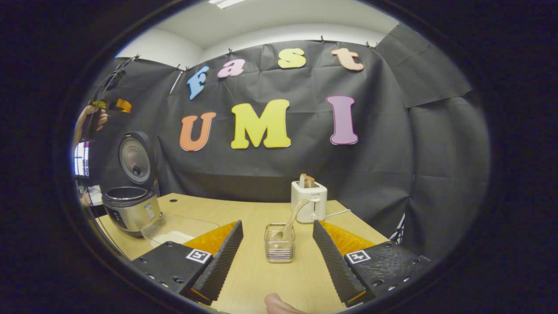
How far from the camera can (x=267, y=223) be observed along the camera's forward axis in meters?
0.542

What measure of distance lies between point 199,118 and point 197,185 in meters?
0.547

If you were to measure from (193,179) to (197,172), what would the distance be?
75 millimetres

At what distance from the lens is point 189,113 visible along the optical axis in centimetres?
92.3

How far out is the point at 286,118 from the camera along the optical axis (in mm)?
786

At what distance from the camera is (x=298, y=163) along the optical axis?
0.765 m

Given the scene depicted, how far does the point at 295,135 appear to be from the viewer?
30.39 inches

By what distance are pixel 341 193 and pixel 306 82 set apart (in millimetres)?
781

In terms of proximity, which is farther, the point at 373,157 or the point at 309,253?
the point at 373,157

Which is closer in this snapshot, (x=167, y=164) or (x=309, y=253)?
(x=309, y=253)

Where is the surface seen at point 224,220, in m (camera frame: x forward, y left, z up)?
(0.542, 0.241, -0.309)

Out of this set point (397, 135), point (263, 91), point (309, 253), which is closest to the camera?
point (309, 253)

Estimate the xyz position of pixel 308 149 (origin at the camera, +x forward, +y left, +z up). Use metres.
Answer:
(0.752, -0.155, 0.046)

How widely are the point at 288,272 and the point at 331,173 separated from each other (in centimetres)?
61.5

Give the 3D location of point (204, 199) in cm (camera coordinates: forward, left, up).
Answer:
(80.8, 48.9, -30.4)

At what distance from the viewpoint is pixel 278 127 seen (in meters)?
0.791

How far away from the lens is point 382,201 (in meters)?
0.631

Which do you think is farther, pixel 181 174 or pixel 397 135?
pixel 181 174

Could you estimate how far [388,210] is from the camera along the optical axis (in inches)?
23.79

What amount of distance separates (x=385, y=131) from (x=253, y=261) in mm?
906

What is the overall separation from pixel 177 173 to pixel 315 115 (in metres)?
1.058

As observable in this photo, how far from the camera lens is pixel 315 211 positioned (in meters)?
0.507

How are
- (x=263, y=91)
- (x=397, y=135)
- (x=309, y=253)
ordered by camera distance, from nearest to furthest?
(x=309, y=253) < (x=397, y=135) < (x=263, y=91)
